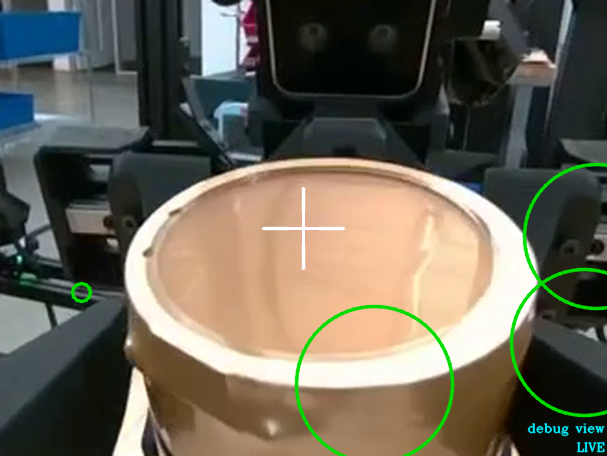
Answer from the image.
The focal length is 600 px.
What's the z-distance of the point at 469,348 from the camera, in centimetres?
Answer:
Seen from the camera, the point at 469,348 lies at a depth of 7.3 centimetres.
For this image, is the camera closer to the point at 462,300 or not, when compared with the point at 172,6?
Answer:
yes
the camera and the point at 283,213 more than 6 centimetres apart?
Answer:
yes
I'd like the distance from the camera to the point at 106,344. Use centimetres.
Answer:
The point at 106,344 appears at a camera distance of 8.7 centimetres.
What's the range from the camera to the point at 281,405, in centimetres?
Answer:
From where the picture was taken, the point at 281,405 is about 6.8 centimetres away.
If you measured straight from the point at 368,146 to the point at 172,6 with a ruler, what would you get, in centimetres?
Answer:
A straight line from the point at 368,146 to the point at 172,6 would be 41.7 centimetres long.
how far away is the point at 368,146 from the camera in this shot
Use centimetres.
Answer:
The camera is separated from the point at 368,146 by 16.7 centimetres.
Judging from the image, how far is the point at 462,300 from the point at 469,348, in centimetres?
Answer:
Straight-line distance, the point at 462,300 to the point at 469,348: 1.6 centimetres.
